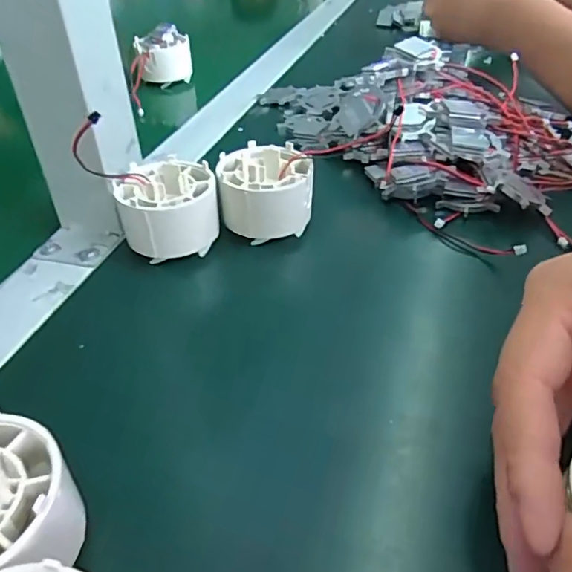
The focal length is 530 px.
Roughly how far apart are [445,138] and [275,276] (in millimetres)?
137

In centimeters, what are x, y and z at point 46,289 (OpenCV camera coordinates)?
(-12.1, 0.2, 26.8)

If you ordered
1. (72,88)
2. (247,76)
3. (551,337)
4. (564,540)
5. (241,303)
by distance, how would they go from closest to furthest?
(564,540) → (551,337) → (72,88) → (241,303) → (247,76)

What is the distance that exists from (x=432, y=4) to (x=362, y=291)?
0.34 metres

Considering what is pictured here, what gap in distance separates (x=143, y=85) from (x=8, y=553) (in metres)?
0.48

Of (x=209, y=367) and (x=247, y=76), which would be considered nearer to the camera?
(x=209, y=367)

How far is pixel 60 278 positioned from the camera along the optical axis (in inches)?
10.80

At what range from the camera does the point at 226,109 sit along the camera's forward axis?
18.61 inches

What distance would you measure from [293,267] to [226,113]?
22.9cm

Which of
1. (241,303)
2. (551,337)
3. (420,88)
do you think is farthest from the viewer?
(420,88)

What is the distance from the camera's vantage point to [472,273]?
0.28m

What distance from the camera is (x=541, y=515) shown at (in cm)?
13.1

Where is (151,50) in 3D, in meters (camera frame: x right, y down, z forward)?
(-0.129, -0.226, 0.507)

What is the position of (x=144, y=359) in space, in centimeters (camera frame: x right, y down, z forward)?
(-6.9, 3.6, 25.9)

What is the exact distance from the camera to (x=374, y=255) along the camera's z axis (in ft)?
0.98

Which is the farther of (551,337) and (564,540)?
(551,337)

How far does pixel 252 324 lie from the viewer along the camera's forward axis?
28.0 centimetres

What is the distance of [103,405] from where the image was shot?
0.24m

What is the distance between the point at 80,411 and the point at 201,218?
0.356ft

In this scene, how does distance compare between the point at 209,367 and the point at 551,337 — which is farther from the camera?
the point at 209,367

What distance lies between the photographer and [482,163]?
311 mm

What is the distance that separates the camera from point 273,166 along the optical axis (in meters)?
0.30

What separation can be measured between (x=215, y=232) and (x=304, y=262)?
52mm
